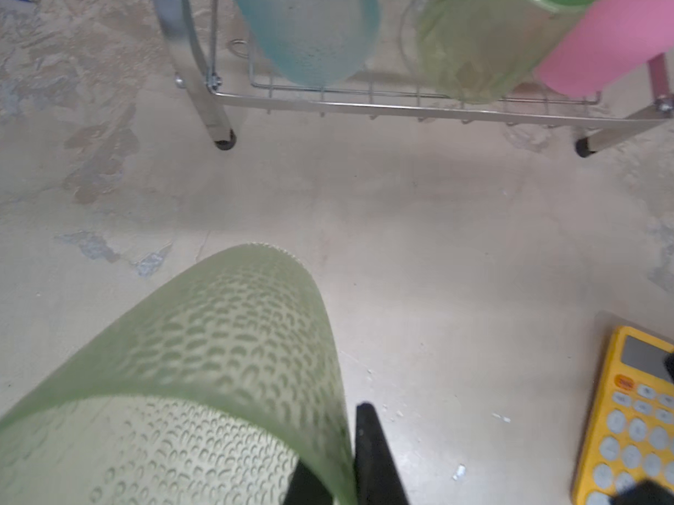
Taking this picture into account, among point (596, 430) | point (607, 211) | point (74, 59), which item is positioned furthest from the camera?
point (607, 211)

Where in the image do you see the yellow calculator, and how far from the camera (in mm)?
[638, 426], 294 mm

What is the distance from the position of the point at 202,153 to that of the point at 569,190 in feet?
1.007

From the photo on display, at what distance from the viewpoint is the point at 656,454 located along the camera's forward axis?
29.5 cm

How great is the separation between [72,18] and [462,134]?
312 millimetres

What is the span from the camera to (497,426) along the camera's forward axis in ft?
0.965

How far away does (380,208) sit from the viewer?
289 mm

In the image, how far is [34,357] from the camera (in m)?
0.250

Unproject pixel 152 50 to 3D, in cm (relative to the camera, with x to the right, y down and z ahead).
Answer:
(-13.9, -14.4, 26.9)

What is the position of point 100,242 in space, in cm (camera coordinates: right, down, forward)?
(-16.3, -0.8, 25.8)

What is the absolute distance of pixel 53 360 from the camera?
0.252m

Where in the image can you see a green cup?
[191, 380]

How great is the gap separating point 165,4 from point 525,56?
18.6 centimetres

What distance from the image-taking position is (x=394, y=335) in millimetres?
285

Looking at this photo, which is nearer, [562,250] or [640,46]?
[640,46]

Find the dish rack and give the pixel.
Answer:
(409,108)

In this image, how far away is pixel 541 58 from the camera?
0.671 feet

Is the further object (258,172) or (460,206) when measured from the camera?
(460,206)

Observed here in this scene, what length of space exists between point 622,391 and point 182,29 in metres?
0.376

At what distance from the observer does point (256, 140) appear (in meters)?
0.277
